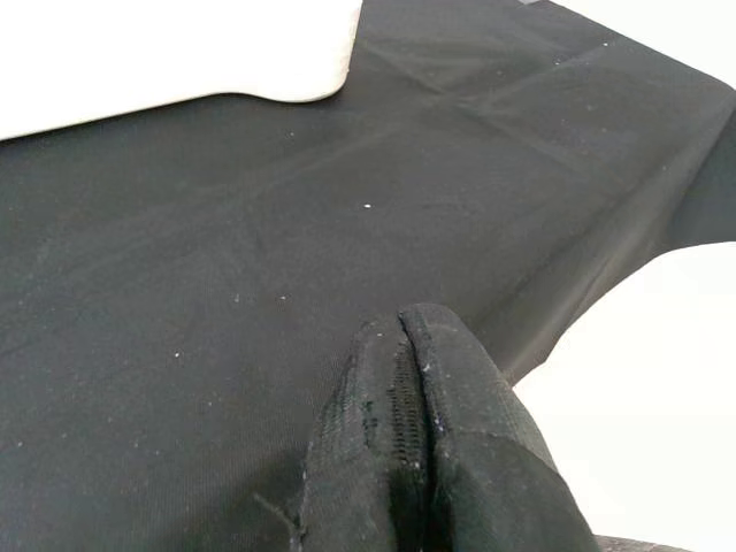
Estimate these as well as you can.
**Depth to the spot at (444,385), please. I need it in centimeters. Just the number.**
6.4

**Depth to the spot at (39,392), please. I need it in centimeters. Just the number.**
12.8

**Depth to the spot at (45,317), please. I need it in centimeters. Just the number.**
14.1

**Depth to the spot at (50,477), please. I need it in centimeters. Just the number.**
11.5

